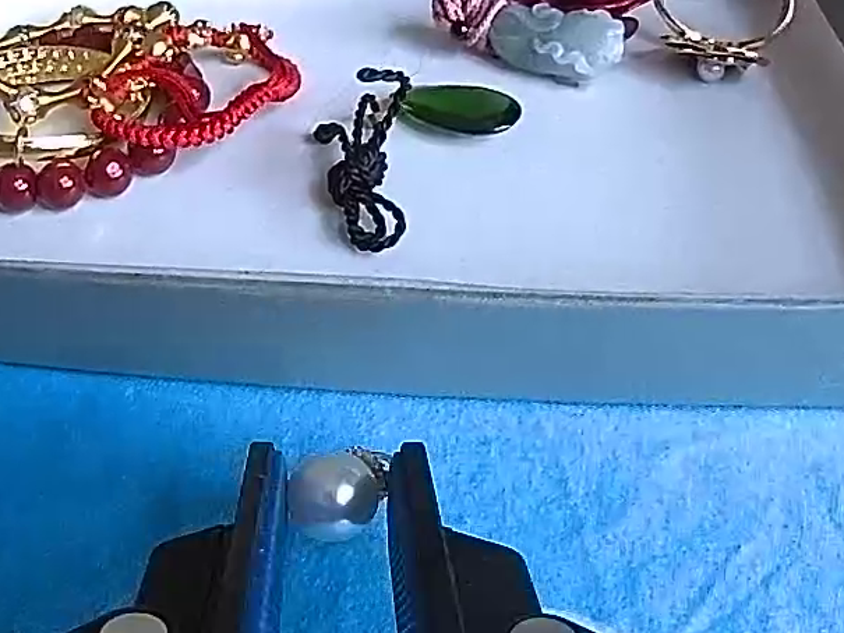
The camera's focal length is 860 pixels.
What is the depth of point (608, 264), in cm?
17.7
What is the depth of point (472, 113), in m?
0.205
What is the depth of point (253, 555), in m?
0.089
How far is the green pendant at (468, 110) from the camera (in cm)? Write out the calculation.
Physical span ≈ 3.0 cm
Endpoints: (401, 110), (521, 110)
Apparent span = 521 - 401 = 120 px
Depth = focal length × physical span / apparent span = 860 × 3.0 / 120 = 21.5 cm
